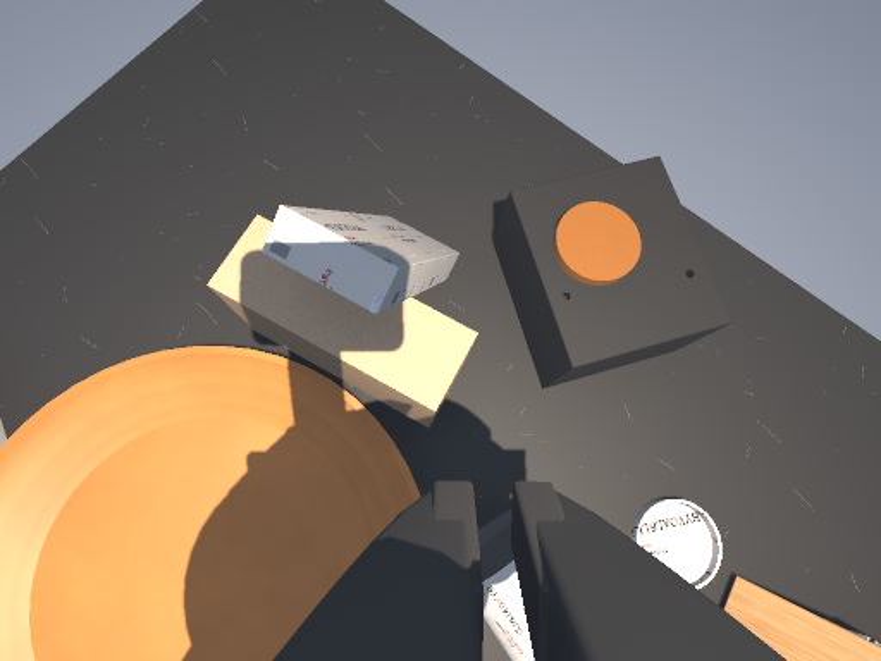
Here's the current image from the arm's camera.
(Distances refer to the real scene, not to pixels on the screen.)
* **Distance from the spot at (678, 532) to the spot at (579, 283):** 17 cm
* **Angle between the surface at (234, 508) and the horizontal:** 0 deg
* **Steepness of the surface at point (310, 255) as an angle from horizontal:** 29 deg
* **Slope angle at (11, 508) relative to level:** 28 deg
